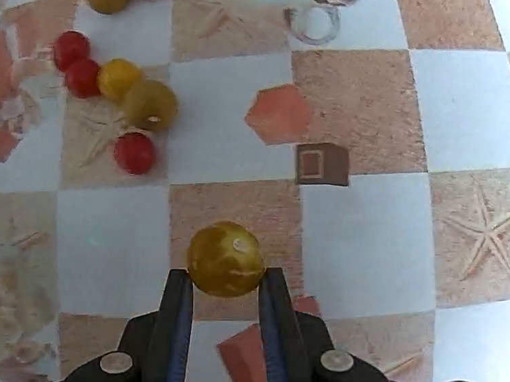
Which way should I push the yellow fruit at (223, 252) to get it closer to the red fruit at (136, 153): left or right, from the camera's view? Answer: Left.
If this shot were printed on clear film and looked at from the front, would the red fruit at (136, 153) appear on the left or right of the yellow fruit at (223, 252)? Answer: Left.
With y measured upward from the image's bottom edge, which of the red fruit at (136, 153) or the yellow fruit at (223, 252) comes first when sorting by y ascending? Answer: The yellow fruit.
